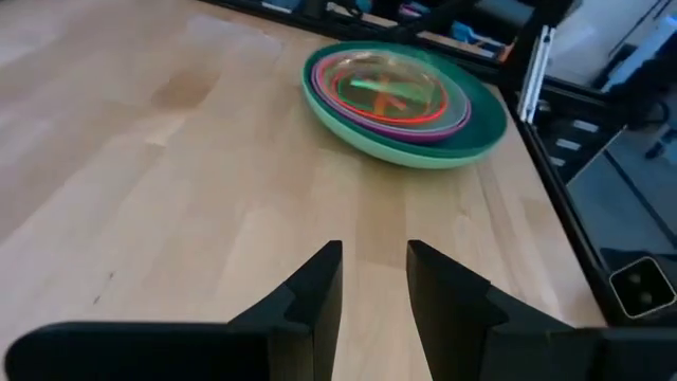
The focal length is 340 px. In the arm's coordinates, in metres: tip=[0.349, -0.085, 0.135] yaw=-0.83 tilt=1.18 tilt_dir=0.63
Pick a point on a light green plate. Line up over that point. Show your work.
Light green plate: at (369, 143)
Going straight down, the gripper lands: below the picture
Gap right in the picture ≈ 0.045 m
Gap up in the picture ≈ 0.216 m
Picture right, in the arm's axes = (cos(yaw), sin(yaw)) = (cos(-0.83), sin(-0.83)) = (0.675, -0.738)
Picture up, in the arm's axes = (-sin(yaw), cos(yaw)) = (0.738, 0.675)
Move = gap right · picture right + gap up · picture up = 0.045 · (0.675, -0.738) + 0.216 · (0.738, 0.675) = (0.190, 0.113) m
Target = tip + move = (0.349, -0.085) + (0.190, 0.113) = (0.539, 0.028) m
Length of the move = √(0.190² + 0.113²) = 0.221 m
Lined up before moving (within 0.02 m)? 0.221 ≥ 0.02, so no
